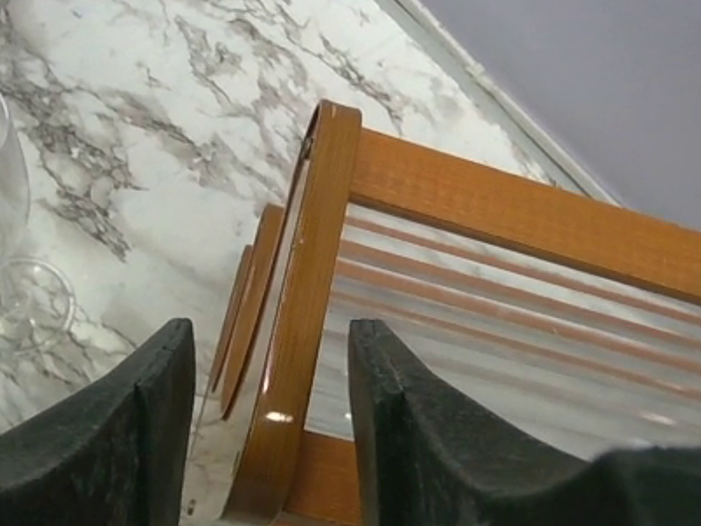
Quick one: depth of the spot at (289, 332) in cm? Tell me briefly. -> Looks like 14.8 centimetres.
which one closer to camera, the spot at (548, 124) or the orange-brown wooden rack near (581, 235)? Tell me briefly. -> The orange-brown wooden rack near (581, 235) sits closer.
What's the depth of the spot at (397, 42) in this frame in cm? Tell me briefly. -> Somewhere near 60.9 centimetres.
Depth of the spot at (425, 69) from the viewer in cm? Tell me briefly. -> Depth: 60.5 centimetres.
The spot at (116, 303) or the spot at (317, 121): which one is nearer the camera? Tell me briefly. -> The spot at (317, 121) sits closer.
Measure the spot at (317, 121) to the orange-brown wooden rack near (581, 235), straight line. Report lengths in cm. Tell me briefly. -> 8.1 centimetres or so.
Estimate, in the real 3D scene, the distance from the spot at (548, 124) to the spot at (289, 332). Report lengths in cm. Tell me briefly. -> They're about 52.0 centimetres apart.
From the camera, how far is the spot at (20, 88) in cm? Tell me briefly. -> Somewhere near 48.7 centimetres.
